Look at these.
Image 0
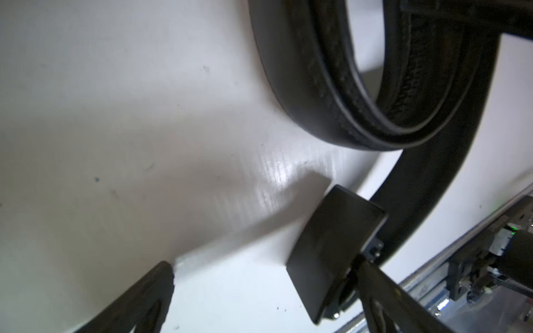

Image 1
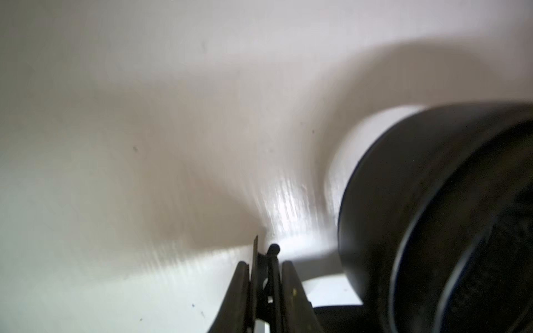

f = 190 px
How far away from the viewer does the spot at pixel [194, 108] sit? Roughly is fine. 8 cm
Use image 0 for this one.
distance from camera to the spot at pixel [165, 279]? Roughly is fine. 9 cm
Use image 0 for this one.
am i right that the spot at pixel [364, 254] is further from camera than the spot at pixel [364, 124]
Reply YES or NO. YES
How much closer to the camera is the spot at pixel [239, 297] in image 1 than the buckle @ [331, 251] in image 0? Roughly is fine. 4 cm
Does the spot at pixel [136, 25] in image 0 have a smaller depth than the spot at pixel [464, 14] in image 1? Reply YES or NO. YES
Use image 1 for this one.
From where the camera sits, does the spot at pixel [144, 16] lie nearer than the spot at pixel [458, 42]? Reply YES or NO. YES
